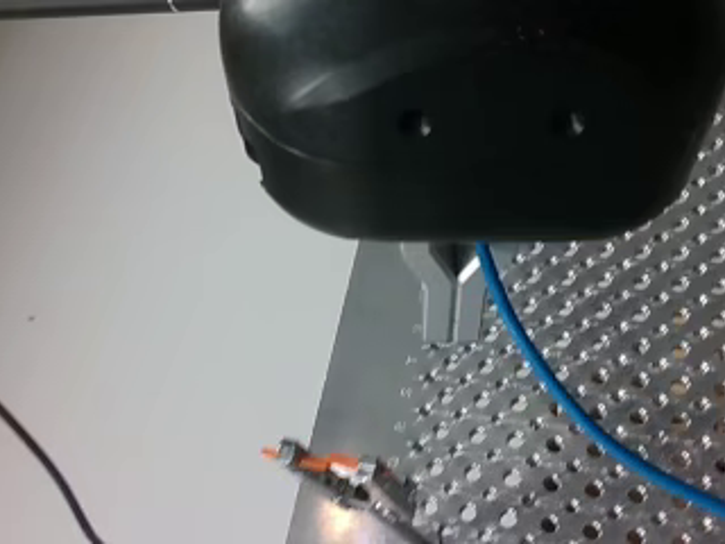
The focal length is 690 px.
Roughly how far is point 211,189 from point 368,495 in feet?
1.057

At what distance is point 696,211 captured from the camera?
1.285ft

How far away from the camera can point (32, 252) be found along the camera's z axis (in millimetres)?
520

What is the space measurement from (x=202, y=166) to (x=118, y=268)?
9.6 centimetres

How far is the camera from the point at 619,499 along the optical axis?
0.325 meters

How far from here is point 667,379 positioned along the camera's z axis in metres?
0.348

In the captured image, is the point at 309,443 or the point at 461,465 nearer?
the point at 461,465

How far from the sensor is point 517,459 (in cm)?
34.7

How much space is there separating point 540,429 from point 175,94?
403 millimetres

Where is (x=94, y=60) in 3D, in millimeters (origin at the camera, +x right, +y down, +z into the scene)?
(-239, -189, 639)

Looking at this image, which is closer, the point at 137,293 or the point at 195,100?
the point at 137,293

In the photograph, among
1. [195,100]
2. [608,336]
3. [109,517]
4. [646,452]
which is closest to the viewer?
[646,452]

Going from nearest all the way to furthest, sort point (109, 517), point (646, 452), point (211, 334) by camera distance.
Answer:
1. point (646, 452)
2. point (109, 517)
3. point (211, 334)

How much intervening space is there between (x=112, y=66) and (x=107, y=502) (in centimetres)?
39.3

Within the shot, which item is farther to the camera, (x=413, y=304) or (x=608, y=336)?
(x=413, y=304)

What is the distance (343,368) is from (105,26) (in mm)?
452

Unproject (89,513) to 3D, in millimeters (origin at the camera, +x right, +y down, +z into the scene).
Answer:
(-154, 137, 397)

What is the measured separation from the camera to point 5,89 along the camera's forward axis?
641mm

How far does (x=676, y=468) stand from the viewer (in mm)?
325

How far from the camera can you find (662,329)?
1.189 feet

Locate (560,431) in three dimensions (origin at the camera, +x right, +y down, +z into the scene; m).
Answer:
(0.102, 0.082, 0.348)

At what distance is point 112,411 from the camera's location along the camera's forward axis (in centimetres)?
43.0

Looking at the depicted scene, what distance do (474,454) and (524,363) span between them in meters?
0.057
